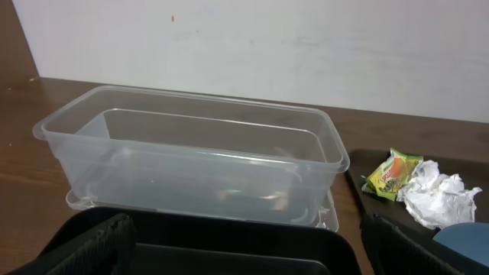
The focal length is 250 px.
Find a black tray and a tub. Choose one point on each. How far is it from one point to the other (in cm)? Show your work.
Black tray: pixel (230, 237), depth ≈ 24.9 cm
Tub: pixel (192, 153), depth ≈ 24.0 cm
Gap in the image plane ≈ 9.2 cm
Depth gap = 24.9 − 24.0 = 0.9 cm
Straight-line distance = √(gap in the image plane² + depth gap²) = √(9.2² + 0.9²) = 9.2 cm
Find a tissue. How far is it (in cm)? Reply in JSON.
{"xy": [439, 194], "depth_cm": 33.0}
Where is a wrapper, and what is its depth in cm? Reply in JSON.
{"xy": [391, 173], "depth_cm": 37.0}
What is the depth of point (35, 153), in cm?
37.2
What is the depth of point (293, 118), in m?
0.337
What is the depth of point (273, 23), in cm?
52.2
